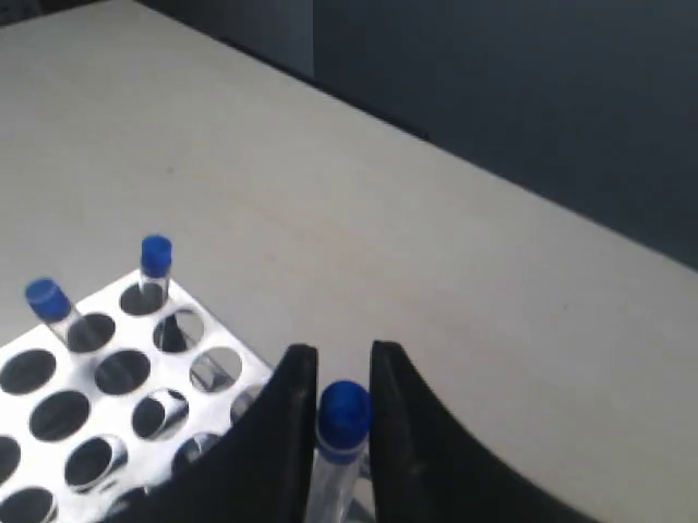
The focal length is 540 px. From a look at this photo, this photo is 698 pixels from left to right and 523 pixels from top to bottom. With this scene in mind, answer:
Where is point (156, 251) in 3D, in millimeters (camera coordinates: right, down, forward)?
(-78, 5, 221)

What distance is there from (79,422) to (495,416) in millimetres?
213

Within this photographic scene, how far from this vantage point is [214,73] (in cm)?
60.6

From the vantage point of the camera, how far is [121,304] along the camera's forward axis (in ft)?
0.798

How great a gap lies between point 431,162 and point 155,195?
241 mm

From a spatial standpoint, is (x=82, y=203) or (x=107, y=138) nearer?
(x=82, y=203)

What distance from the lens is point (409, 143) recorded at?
0.513m

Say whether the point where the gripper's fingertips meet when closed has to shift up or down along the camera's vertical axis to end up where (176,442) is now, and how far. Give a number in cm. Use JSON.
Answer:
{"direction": "down", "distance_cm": 4.3}

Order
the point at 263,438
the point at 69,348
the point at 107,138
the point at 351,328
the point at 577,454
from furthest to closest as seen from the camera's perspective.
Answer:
the point at 107,138 → the point at 351,328 → the point at 577,454 → the point at 69,348 → the point at 263,438

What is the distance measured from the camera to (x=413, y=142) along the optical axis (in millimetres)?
515

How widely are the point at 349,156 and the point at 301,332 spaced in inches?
8.08

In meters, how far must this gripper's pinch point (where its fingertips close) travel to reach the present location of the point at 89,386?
0.138

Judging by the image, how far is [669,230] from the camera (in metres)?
0.683

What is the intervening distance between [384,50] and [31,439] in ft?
2.724

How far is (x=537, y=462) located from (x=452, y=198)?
22.5cm

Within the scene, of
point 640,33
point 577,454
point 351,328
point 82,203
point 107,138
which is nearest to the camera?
point 577,454

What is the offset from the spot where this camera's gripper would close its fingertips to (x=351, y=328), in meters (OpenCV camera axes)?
(0.003, 0.026, 0.227)

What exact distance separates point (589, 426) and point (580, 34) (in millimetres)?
517

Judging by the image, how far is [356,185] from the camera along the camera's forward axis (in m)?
0.460

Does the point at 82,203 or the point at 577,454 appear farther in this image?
the point at 82,203

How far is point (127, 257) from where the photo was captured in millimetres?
385

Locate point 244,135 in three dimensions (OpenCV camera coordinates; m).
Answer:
(-0.098, -0.098, 0.512)

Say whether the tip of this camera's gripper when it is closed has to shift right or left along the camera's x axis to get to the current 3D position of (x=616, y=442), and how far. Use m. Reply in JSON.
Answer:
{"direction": "right", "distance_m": 0.148}

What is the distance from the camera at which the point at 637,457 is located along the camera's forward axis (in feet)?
0.960

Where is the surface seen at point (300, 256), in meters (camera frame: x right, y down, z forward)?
(-0.035, 0.013, 0.393)

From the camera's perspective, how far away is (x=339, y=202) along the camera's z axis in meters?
0.442

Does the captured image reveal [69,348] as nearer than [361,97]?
Yes
